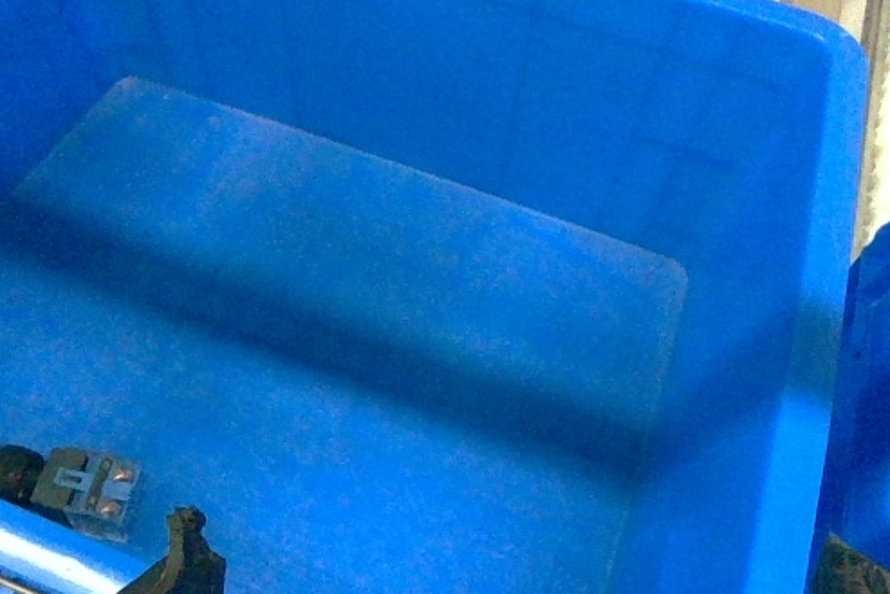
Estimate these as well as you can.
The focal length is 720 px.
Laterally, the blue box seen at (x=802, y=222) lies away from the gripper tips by 11.6 cm right.
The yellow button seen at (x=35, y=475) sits 31.1 cm from the camera.
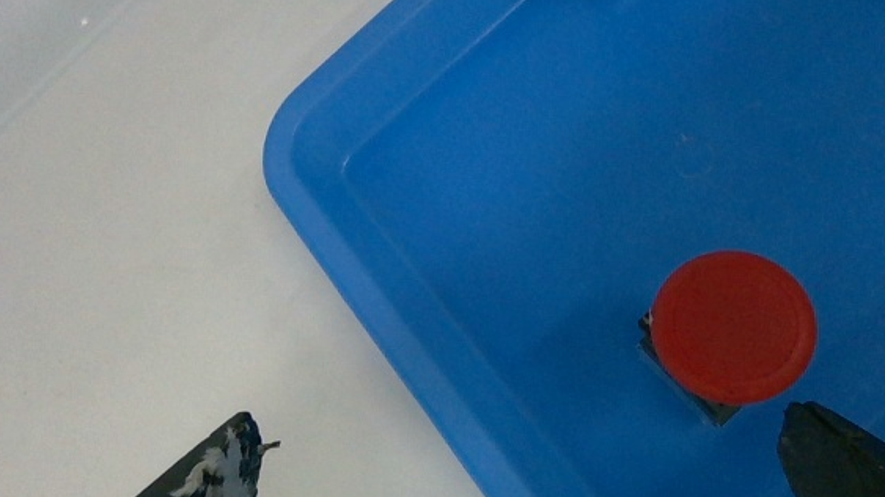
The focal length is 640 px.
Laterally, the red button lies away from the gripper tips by 5.5 cm right.
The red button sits 15.2 cm from the camera.
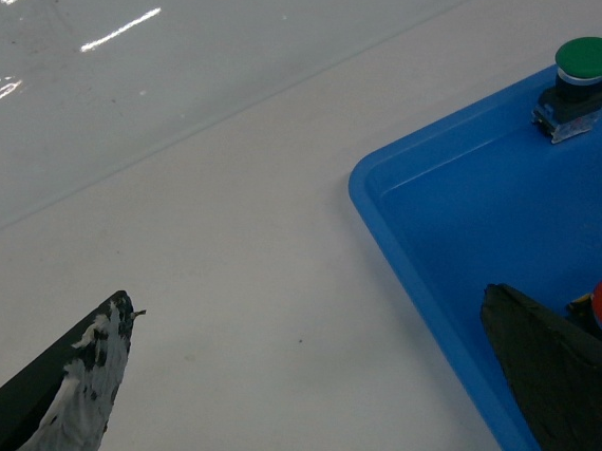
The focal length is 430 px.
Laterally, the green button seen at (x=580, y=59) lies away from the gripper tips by 20.1 cm right.
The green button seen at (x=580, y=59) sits 28.8 cm from the camera.
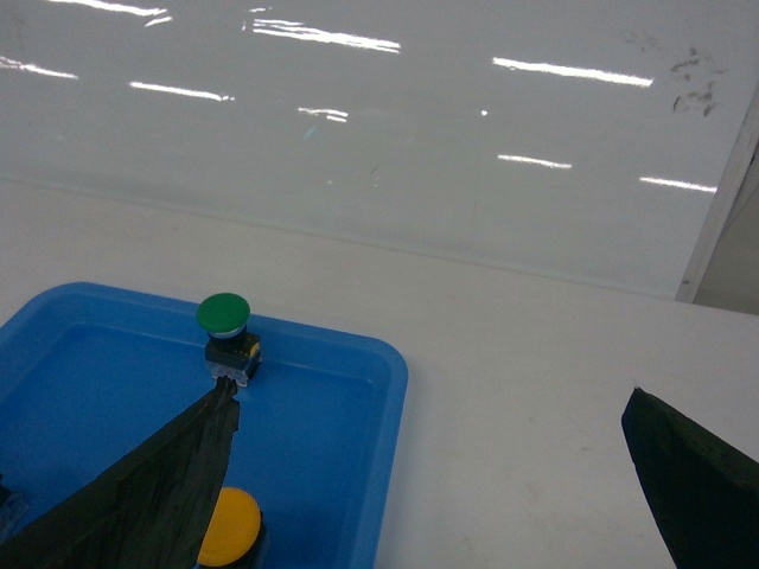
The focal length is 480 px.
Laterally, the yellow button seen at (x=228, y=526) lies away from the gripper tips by 9.1 cm left.
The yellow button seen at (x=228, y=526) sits 24.0 cm from the camera.
